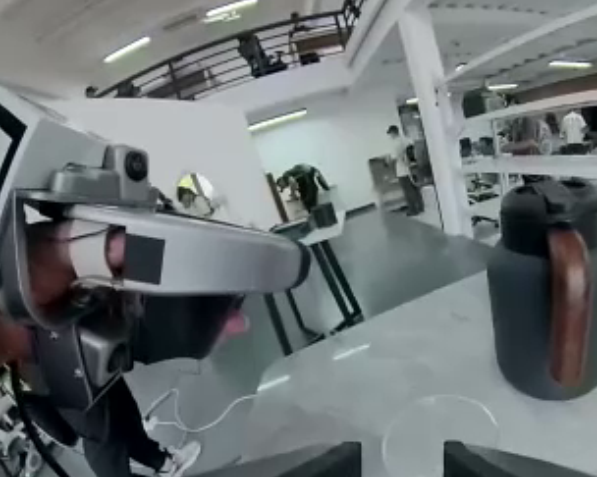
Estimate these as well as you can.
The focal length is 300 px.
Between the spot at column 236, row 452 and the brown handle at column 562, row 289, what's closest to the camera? The brown handle at column 562, row 289
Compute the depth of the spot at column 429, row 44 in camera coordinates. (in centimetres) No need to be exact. About 247 cm
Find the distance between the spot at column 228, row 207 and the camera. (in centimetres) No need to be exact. About 377 cm
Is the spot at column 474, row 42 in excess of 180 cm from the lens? Yes
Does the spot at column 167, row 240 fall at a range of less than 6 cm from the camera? No
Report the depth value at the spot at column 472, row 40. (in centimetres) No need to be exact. About 368 cm
